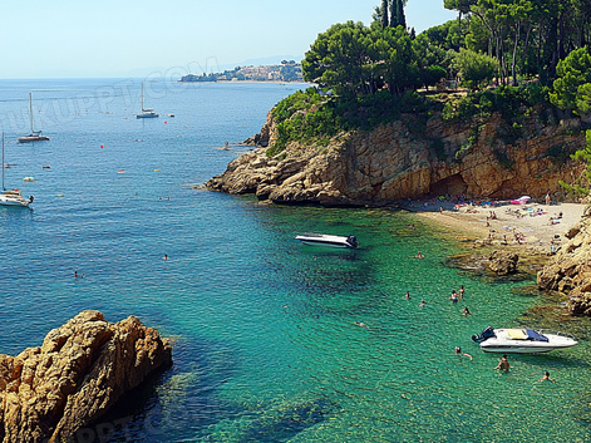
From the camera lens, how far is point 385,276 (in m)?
48.9

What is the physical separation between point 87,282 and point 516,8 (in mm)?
51973

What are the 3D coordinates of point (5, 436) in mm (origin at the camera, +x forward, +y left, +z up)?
(27233, 12125, -8974)

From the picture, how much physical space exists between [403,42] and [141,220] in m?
37.5

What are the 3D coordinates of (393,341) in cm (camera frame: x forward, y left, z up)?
(3742, -554, -683)

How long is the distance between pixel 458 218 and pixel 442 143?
10958 millimetres

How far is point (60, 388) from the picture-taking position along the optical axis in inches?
1130

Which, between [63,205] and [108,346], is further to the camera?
[63,205]

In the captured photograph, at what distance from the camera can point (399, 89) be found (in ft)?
263

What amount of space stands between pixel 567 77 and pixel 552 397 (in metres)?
44.0

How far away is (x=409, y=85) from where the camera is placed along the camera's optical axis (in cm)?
8020

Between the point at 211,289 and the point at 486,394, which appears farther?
the point at 211,289

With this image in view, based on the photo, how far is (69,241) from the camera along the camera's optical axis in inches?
2333

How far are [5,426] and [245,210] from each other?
44.6m

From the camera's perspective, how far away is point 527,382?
108ft

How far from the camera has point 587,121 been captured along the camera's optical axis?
67.0 meters

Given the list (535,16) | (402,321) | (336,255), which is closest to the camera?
(402,321)

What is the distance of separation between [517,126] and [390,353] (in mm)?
41770

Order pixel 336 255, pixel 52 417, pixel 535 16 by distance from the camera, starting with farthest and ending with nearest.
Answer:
pixel 535 16
pixel 336 255
pixel 52 417

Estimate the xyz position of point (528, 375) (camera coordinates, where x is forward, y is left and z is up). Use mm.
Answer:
(33523, -11788, -7804)

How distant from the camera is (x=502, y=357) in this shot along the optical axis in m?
35.3

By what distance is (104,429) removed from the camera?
93.2ft
